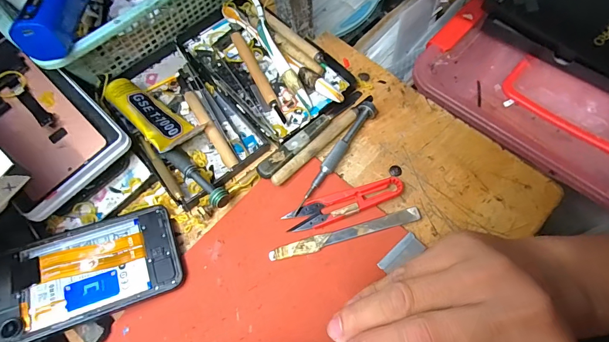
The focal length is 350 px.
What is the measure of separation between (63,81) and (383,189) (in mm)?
305

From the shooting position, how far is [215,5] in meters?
0.393

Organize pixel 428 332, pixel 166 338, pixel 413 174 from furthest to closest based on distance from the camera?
pixel 413 174, pixel 166 338, pixel 428 332

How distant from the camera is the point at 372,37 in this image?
19.58 inches

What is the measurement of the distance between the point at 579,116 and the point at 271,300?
354 millimetres

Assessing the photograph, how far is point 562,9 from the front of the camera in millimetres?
369

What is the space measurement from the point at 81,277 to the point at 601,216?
1.581 ft

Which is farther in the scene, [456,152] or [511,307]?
[456,152]

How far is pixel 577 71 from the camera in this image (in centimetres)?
36.2

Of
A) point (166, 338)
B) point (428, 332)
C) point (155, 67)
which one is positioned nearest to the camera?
point (428, 332)

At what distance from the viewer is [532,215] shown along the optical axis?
295 mm

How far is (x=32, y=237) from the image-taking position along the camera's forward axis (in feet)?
0.989

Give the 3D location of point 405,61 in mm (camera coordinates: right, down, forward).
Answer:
(134, -145, 468)

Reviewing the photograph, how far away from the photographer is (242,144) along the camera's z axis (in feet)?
1.105

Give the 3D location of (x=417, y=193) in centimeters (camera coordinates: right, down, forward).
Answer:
(10.0, 2.0, 31.0)

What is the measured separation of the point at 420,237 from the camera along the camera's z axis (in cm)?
29.5

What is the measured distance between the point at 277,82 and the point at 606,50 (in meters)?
0.328

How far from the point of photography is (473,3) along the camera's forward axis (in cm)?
41.9

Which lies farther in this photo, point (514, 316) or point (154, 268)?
point (154, 268)

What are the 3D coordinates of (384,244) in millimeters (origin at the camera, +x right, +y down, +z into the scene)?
(66, 61, 290)

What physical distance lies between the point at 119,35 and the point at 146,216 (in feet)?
0.575

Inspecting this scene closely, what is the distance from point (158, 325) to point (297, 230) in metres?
0.133

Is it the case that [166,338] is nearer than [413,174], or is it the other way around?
[166,338]
